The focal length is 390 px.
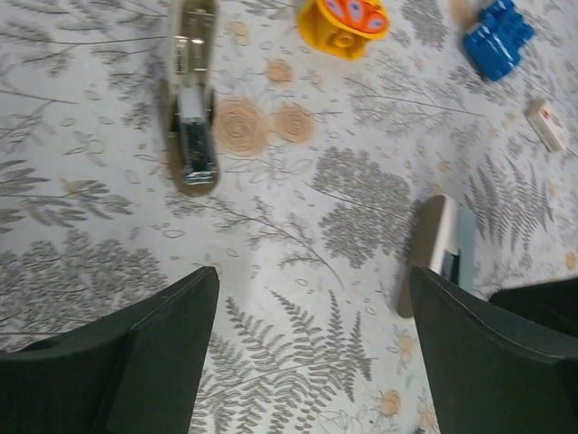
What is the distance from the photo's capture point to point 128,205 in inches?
8.79

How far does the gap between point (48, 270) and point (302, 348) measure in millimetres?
151

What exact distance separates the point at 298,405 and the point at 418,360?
0.106 meters

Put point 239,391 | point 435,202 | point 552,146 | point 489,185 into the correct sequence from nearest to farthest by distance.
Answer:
point 239,391 < point 435,202 < point 489,185 < point 552,146

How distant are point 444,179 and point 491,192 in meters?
0.065

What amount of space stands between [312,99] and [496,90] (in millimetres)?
230

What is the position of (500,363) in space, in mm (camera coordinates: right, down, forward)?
(42, 29, 73)

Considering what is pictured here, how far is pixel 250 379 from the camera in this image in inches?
9.27

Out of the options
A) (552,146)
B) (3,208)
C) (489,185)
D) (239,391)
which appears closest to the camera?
(3,208)

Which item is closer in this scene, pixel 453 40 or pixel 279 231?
pixel 279 231

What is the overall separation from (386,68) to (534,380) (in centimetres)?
30.9

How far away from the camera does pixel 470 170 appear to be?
0.352 meters

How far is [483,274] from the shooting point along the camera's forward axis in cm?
33.9

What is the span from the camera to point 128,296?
21.6cm

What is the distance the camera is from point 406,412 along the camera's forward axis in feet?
0.917

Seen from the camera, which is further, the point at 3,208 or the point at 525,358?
the point at 3,208

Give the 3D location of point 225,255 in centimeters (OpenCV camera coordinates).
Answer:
(-3.8, 2.4, 24.1)

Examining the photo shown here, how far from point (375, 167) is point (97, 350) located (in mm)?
261

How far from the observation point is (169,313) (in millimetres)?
102

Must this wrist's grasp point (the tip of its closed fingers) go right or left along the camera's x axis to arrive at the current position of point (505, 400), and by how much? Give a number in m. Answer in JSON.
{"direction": "right", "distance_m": 0.031}

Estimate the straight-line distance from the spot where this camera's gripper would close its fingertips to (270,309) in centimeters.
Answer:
10.9

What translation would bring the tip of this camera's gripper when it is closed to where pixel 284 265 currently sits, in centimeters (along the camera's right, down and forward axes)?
(-1.3, 1.2, 10.8)

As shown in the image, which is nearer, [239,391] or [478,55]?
[239,391]

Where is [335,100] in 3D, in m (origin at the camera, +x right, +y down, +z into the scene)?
(0.036, -0.089, 0.297)

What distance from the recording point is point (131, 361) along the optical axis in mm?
82

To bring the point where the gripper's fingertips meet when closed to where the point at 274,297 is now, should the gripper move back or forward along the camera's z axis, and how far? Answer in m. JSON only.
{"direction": "forward", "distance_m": 0.102}

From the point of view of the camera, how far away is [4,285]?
19.4cm
